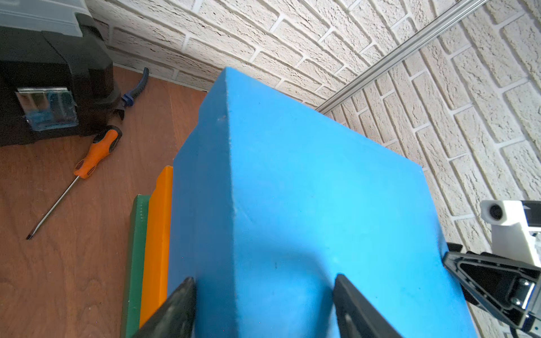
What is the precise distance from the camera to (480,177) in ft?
1.707

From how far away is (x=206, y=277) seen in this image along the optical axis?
0.316ft

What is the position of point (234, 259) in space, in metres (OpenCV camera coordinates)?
(-0.014, 0.035, 0.082)

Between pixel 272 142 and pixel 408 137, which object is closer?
pixel 272 142

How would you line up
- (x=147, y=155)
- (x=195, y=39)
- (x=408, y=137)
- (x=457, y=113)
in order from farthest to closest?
1. (x=408, y=137)
2. (x=457, y=113)
3. (x=195, y=39)
4. (x=147, y=155)

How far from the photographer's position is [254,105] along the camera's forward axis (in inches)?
4.45

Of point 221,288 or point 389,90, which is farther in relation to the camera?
point 389,90

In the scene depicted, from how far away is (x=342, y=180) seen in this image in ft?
0.474

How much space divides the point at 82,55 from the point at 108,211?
0.228 meters

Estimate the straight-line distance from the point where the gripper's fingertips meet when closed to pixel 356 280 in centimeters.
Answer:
6.5

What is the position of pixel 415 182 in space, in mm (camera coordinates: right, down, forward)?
(201, 13, 256)

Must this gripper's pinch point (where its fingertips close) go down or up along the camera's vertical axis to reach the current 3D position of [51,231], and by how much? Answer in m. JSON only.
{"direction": "down", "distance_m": 0.032}

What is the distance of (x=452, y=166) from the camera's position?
558 mm

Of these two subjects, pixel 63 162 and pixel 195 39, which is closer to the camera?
pixel 63 162

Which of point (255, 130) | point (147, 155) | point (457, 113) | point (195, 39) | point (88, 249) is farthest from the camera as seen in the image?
point (457, 113)

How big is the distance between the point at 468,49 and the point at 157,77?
0.859 metres

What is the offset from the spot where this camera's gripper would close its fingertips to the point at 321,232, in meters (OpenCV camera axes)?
(0.032, -0.016, 0.019)

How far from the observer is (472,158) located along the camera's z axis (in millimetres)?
531

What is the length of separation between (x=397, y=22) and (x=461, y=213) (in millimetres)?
549

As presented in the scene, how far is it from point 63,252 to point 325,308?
0.384 meters

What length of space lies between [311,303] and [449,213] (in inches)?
27.61

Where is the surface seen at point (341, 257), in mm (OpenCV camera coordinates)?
(47, 50, 119)

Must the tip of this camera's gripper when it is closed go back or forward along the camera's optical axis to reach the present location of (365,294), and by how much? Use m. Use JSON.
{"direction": "forward", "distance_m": 0.028}

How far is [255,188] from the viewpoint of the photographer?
9.7 centimetres

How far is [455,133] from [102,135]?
87.4 cm

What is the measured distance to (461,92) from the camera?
0.546 meters

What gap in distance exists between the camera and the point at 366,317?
0.066 metres
